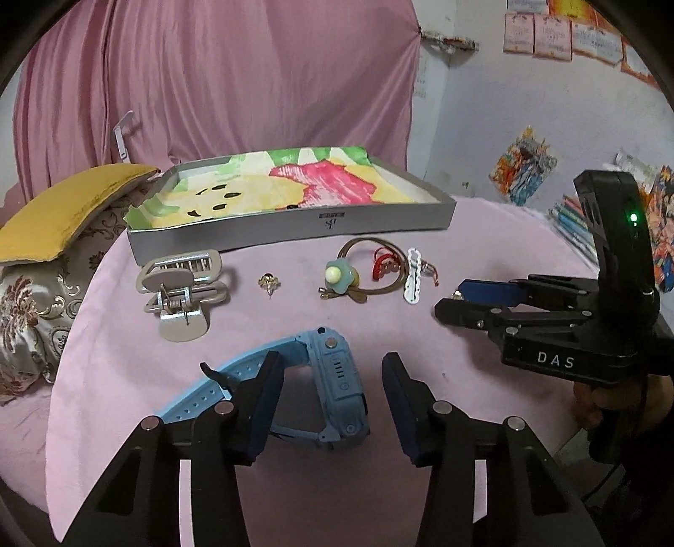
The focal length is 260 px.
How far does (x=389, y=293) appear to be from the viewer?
0.193m

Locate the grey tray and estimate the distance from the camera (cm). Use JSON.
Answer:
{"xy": [295, 227], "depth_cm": 21.3}

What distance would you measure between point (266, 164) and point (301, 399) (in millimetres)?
372

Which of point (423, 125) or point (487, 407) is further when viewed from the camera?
point (423, 125)

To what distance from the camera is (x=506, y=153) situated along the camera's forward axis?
85.4 centimetres

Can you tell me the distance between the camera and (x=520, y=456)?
47mm

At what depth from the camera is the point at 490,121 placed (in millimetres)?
876

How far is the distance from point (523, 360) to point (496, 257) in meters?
0.212

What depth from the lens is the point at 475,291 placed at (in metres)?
0.184

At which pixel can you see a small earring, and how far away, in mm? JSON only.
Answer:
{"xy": [268, 284], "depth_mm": 181}

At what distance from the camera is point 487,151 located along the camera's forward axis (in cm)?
96.0

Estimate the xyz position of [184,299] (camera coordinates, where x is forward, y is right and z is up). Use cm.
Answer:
(13.4, -8.7, -0.4)

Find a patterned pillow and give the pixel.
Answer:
(29, 317)

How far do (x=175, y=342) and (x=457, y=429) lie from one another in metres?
0.154

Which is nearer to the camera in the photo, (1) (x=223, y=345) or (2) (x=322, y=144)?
(1) (x=223, y=345)

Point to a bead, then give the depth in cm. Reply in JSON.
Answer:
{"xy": [384, 268], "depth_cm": 20.8}

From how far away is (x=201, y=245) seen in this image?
191 mm

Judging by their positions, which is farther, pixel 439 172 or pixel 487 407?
pixel 439 172

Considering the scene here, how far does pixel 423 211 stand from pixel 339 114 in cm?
115.1

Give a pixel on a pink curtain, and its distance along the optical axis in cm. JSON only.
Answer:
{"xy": [232, 84], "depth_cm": 83.3}

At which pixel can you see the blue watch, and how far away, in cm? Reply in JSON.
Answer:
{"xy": [337, 379], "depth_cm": 9.3}

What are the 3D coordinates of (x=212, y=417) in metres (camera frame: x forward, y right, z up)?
(0.068, -0.038, -0.039)

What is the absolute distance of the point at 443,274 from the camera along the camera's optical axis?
0.222 meters
